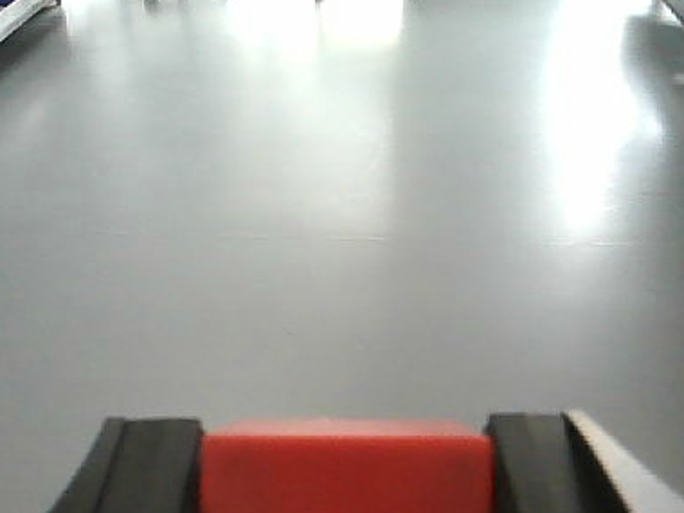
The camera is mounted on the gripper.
estimated depth of the spot at pixel (24,274) (m) ... 2.03
point-to-point distance the spot at pixel (387,234)–the spot at pixel (24,274) (m) ... 0.84
viewer distance to the spot at pixel (240,308) (m) ... 1.88
